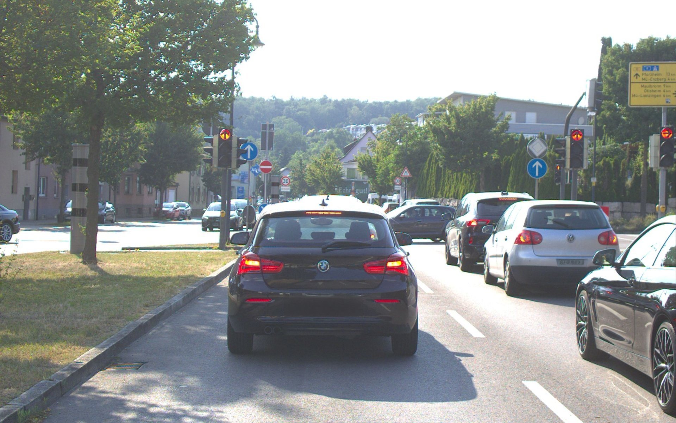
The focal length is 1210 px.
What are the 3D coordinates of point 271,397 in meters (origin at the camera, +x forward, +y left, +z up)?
(8.97, 0.48, -1.41)

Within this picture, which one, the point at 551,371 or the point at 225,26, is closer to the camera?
the point at 551,371

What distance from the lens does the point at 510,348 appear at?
39.8ft

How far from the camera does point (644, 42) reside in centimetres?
6007

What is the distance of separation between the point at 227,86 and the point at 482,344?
10.8 m

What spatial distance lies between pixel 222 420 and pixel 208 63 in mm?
14986

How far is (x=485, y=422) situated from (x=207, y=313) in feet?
25.8

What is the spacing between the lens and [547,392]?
9388mm

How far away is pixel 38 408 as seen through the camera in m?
7.87

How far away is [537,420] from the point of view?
27.1 feet

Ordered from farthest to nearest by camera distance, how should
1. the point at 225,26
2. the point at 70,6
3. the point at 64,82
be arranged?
1. the point at 225,26
2. the point at 64,82
3. the point at 70,6

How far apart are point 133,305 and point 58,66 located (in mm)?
3402

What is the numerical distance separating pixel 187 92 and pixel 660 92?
16.9 m

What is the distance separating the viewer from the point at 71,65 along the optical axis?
1208 cm

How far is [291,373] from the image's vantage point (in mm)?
10254

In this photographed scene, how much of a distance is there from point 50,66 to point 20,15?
106 cm

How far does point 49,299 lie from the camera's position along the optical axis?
15.6 m

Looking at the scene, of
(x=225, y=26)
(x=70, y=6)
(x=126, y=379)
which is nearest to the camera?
(x=126, y=379)

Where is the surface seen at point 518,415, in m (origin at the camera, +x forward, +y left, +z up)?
(8.43, -1.28, -1.45)

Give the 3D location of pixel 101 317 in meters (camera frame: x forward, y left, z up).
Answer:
(13.40, 2.60, -1.21)

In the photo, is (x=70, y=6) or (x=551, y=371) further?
(x=70, y=6)

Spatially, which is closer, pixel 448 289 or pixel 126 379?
pixel 126 379

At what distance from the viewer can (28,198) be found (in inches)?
2854
